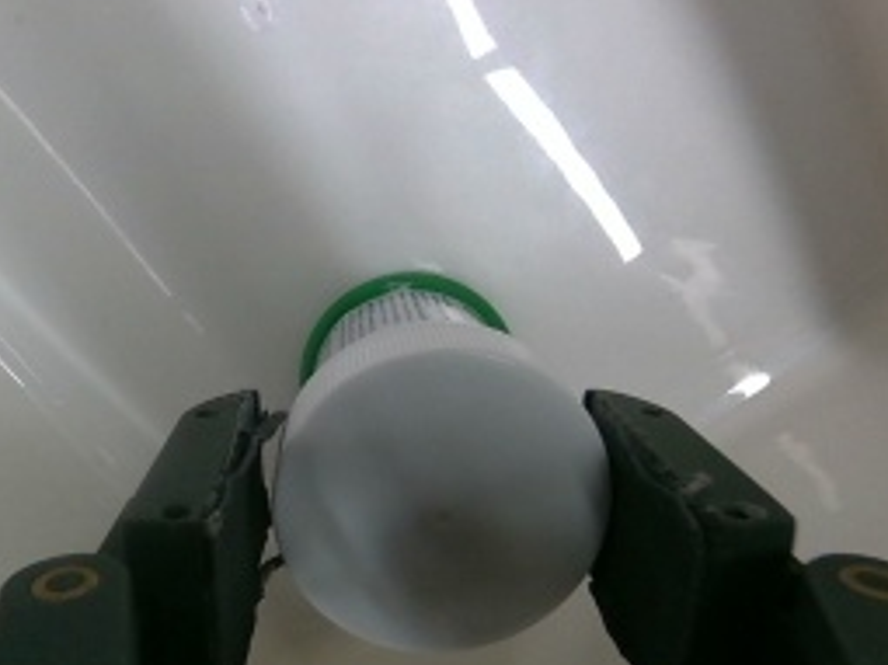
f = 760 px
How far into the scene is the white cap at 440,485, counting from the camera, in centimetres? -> Roughly 8.5 centimetres.
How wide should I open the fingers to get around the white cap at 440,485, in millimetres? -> Roughly 38 millimetres.
